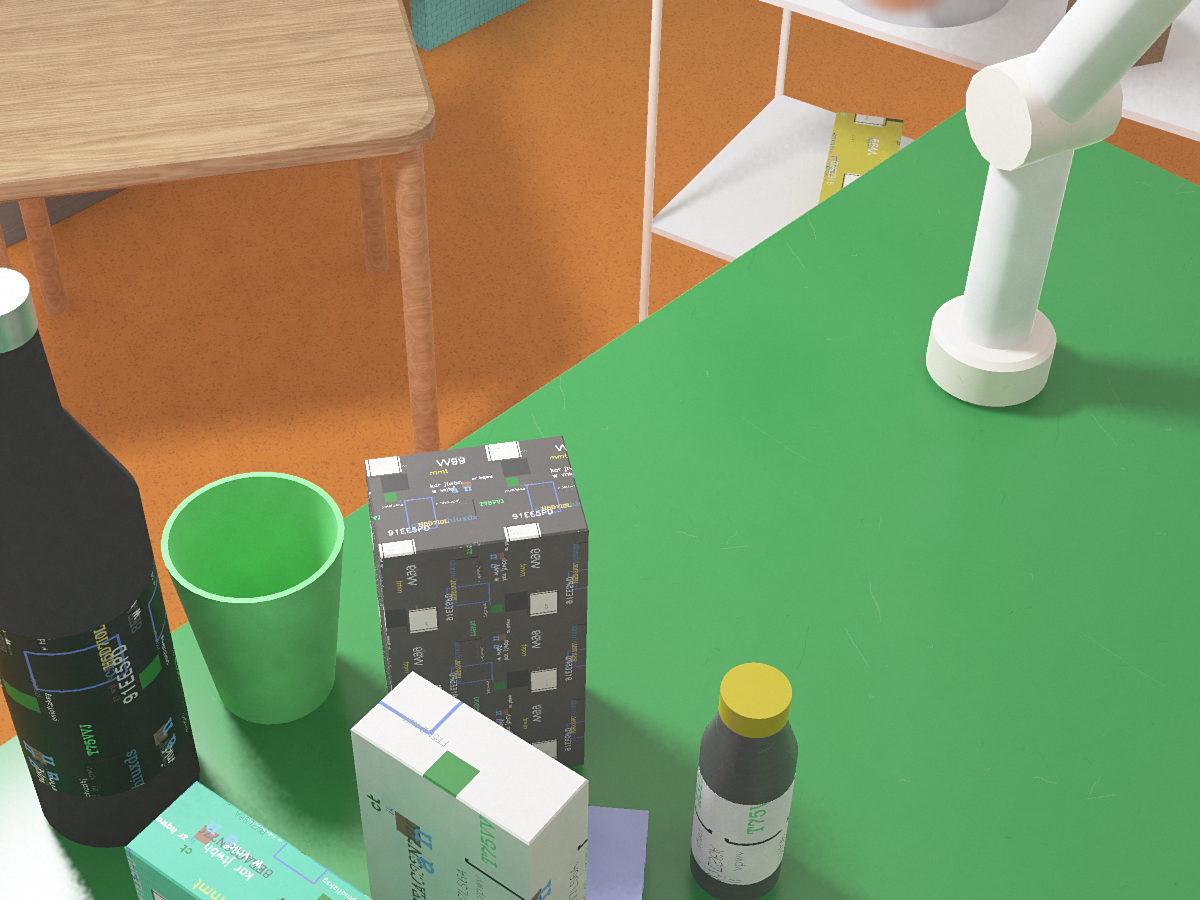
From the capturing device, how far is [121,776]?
0.82m

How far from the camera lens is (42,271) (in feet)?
6.92

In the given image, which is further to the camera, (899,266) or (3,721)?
(3,721)

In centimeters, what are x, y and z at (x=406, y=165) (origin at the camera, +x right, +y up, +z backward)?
(-17.6, 25.9, -166.9)

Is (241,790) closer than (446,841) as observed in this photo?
No

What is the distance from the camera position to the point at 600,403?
1.09 m

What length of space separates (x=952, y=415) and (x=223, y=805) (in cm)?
56.3

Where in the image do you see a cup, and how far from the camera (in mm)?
(254, 558), 917 mm

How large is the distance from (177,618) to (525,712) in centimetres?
103.8

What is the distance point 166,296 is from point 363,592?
129.8cm

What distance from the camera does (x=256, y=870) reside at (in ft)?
2.12

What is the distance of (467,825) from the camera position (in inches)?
27.65

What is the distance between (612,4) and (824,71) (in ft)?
1.13

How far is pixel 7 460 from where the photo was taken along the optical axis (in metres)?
0.71

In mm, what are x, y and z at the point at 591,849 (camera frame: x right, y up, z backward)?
(-4, -180, -828)

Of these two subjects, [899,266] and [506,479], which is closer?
[506,479]

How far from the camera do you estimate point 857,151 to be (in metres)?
1.81

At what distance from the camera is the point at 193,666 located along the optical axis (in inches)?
36.87
